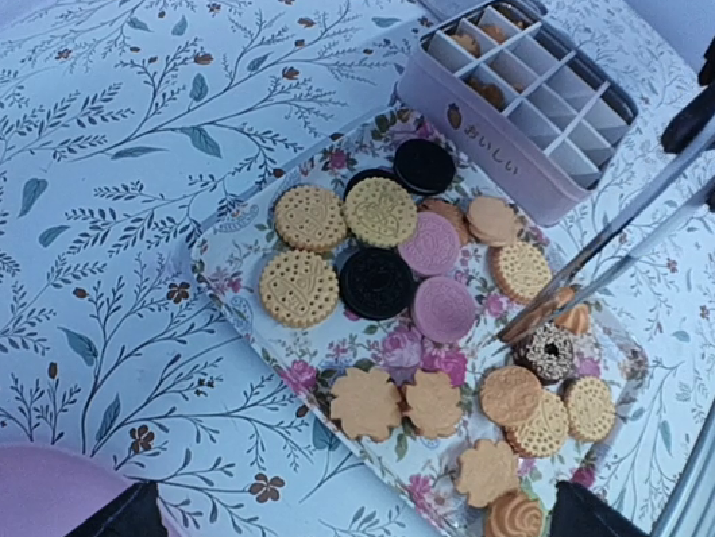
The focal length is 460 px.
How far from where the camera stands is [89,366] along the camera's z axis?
0.233 meters

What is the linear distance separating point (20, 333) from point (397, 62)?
366 mm

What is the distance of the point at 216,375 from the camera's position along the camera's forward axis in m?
0.251

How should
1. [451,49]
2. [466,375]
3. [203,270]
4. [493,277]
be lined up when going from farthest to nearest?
[451,49] > [493,277] > [466,375] > [203,270]

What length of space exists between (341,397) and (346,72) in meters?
0.265

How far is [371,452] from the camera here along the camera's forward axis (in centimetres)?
25.0

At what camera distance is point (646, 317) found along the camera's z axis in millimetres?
350

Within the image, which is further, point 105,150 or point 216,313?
point 105,150

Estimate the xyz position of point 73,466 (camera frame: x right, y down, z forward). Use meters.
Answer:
(-0.148, 0.102, 0.193)

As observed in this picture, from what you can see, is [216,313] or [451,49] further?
[451,49]

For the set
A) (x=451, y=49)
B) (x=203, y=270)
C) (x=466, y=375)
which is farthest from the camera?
(x=451, y=49)

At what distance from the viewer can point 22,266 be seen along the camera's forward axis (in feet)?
0.794

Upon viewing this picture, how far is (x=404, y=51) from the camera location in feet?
1.298

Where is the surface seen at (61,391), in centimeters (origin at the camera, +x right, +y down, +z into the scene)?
(-17.2, 7.1, 22.3)

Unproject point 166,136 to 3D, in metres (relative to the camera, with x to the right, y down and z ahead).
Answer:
(-0.137, -0.095, 0.303)

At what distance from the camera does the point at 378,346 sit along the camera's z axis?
0.277 m

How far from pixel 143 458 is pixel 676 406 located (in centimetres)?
41.2

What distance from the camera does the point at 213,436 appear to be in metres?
0.238

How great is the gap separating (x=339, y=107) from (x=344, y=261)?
0.135 metres

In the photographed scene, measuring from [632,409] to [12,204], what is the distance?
0.482 m

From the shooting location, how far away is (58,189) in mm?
267

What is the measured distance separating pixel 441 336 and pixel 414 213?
8.1 centimetres

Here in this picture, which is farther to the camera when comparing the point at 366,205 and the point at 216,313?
the point at 366,205
